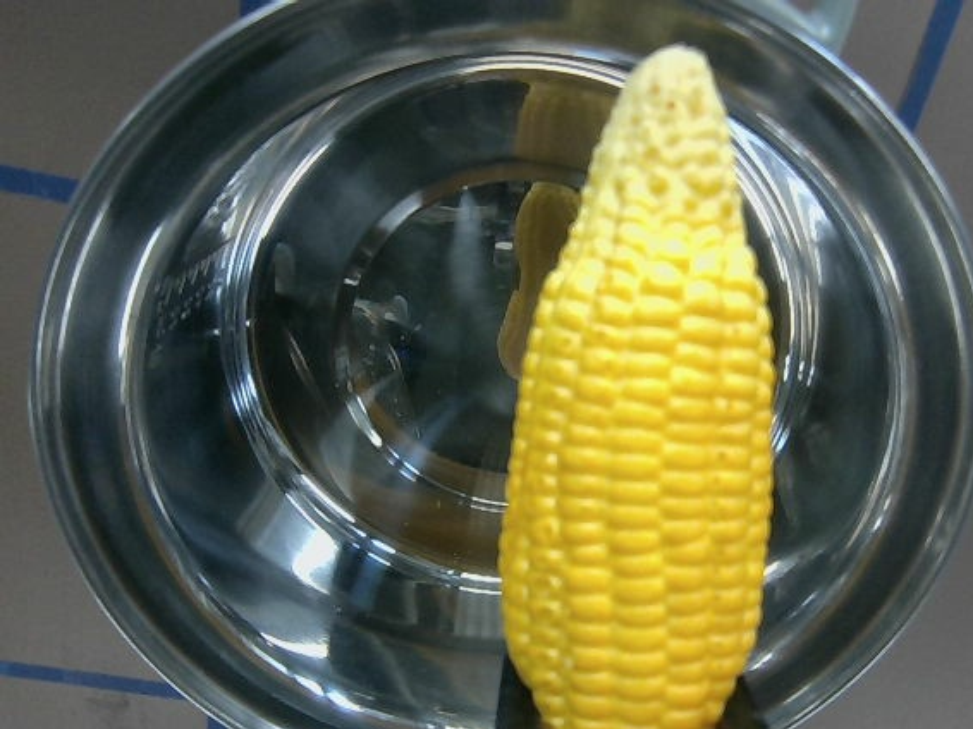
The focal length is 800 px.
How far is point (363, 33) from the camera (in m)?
0.164
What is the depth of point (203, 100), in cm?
16.8
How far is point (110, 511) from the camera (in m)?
0.206
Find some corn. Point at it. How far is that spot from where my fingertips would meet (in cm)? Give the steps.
Where the fingertips would meet: pixel (616, 700), depth ≈ 16.0 cm
Corn: pixel (640, 471), depth ≈ 12.1 cm
Forward = object depth − fingertip depth = 12.1 − 16.0 = -3.9 cm
Right of the fingertips ≈ 0.1 cm
Down from the fingertips ≈ -4.9 cm
Distance = √(forward² + right² + down²) = √((-3.9)² + 0.1² + (-4.9)²) = 6.3 cm
